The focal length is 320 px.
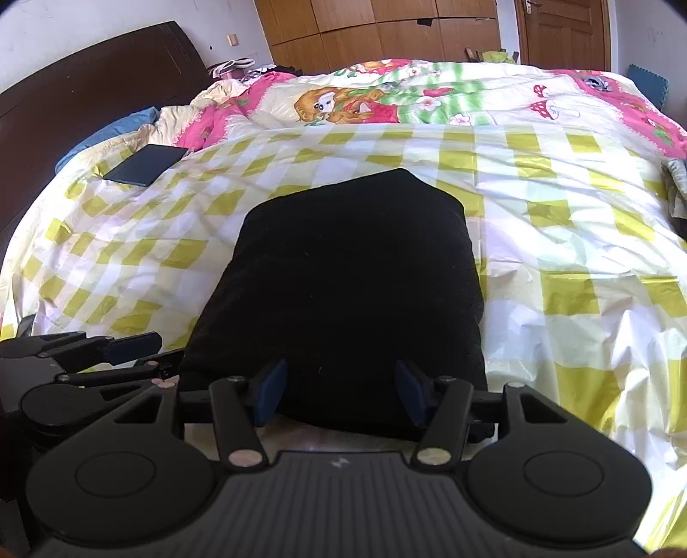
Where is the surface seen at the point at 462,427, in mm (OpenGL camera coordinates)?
(30, -32, -66)

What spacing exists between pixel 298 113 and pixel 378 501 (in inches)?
35.74

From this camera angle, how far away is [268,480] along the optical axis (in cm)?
4.9

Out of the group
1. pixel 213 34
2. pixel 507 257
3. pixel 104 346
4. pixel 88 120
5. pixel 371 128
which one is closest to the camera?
pixel 104 346

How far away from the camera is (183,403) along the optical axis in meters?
0.08

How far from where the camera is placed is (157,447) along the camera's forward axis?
0.05m

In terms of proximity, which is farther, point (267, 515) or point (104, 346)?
point (104, 346)

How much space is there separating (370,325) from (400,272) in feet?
0.18

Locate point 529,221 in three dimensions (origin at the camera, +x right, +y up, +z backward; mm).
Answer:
(202, 70, -287)

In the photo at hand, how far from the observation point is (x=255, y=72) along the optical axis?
1.38m

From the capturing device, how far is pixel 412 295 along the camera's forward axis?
199 mm

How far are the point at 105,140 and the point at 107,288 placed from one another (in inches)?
23.91

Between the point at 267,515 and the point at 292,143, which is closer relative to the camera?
the point at 267,515

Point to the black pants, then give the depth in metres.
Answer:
(344, 274), 0.225 metres

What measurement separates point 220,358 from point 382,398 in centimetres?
9.0

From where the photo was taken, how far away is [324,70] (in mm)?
1936

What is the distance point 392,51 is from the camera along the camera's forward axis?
5.562 feet

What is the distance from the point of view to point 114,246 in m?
0.47
